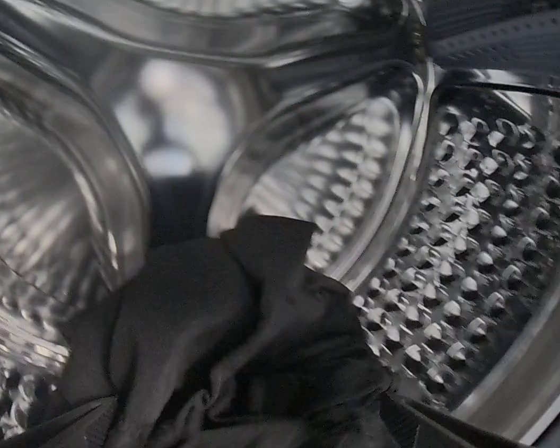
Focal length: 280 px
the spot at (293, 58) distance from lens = 17.8 centimetres
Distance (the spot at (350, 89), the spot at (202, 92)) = 12.5 centimetres
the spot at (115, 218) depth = 15.4 centimetres
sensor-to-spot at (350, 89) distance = 21.9 centimetres
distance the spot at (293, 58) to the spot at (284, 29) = 2.1 centimetres
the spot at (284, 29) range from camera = 17.2 centimetres
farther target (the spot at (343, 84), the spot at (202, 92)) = the spot at (343, 84)
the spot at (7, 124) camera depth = 11.8 centimetres
